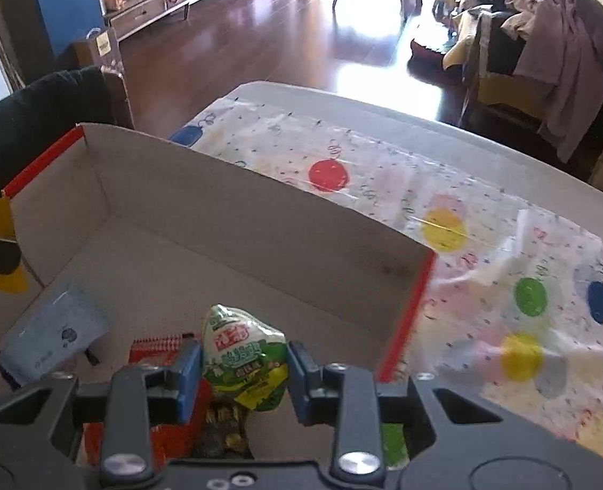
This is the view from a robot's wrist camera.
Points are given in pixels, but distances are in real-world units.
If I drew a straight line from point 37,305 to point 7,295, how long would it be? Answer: approximately 3.2 cm
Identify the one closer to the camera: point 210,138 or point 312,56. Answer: point 210,138
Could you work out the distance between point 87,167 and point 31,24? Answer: approximately 193.3 cm
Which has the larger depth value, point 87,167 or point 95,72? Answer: point 95,72
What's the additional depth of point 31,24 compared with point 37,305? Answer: approximately 115.3 cm
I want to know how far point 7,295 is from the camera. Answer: approximately 25.2 cm
